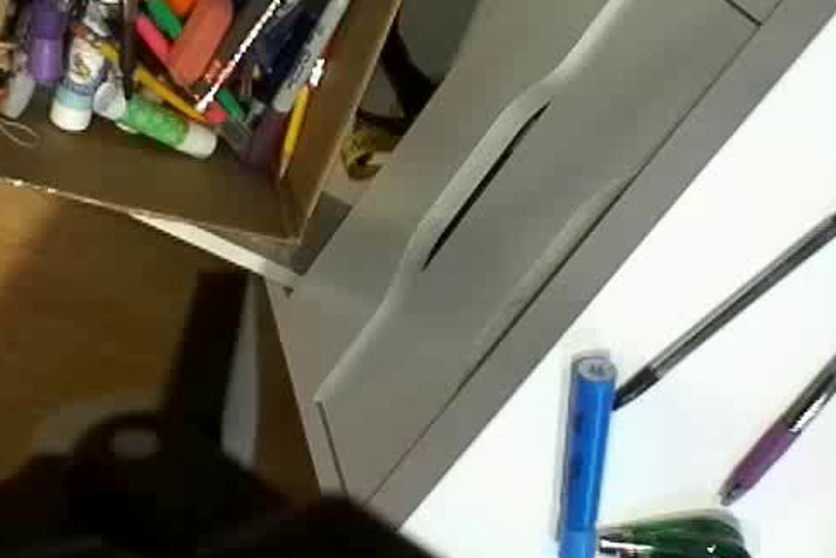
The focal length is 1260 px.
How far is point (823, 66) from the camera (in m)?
0.51
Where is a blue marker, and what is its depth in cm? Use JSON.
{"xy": [587, 460], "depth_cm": 57.5}
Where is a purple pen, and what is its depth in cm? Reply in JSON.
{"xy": [816, 397], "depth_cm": 60.0}
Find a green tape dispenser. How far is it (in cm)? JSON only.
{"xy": [690, 551], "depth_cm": 62.1}
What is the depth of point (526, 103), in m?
0.69
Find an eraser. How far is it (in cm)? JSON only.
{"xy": [201, 38], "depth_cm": 69.0}
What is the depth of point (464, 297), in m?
0.67
